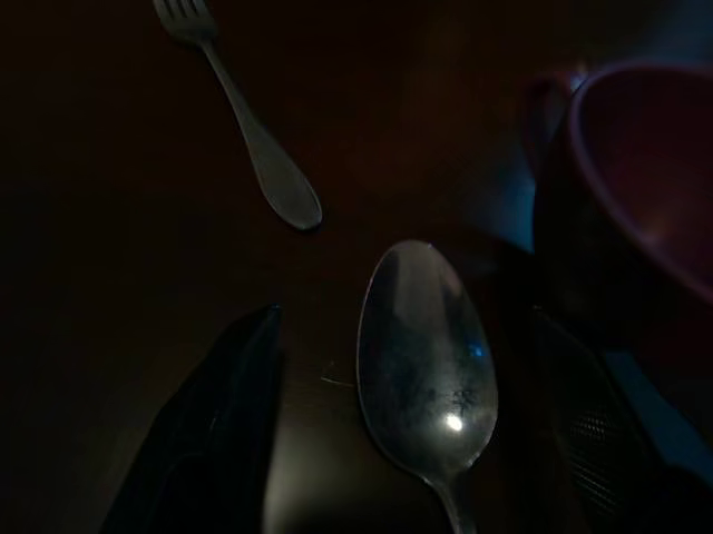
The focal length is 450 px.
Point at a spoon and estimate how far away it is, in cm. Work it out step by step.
Position in the image: (423, 357)
Endpoints: (358, 387), (497, 387)
Size in pixels = 497 - 358 = 139 px
Physical size ≈ 4.1 cm
Distance from the camera = focal length * physical size / size in pixels = 450 * 4.1 / 139 = 13.3 cm
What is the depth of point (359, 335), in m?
0.15
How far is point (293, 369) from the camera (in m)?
0.13
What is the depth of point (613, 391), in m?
0.07
